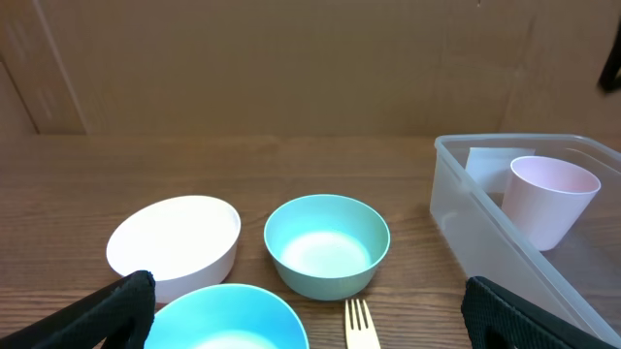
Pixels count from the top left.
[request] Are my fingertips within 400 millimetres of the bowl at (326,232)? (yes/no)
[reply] Yes.
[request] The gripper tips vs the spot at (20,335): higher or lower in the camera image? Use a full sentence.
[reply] The gripper tips are higher in the camera image.
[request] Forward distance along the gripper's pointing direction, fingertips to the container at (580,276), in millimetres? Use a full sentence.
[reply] In the gripper's forward direction, the gap from the tips to the container at (580,276) measures 168 millimetres.
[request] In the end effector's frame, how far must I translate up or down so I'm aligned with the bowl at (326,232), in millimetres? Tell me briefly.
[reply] Move the gripper 141 millimetres down.
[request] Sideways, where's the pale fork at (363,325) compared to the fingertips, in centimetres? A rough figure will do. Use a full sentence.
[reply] Lining my fingers up with the pale fork at (363,325) takes a sideways move of 4 centimetres to the right.
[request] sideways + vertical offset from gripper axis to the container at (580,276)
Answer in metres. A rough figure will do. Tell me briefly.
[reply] Shift 0.27 metres to the right and 0.16 metres down.
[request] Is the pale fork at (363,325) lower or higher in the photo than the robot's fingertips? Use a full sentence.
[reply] In the photo, the pale fork at (363,325) appears lower than the robot's fingertips.
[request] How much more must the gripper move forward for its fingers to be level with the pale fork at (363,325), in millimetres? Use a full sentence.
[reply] In the pointing direction, the distance still to close between the jaws and the pale fork at (363,325) is 110 millimetres.
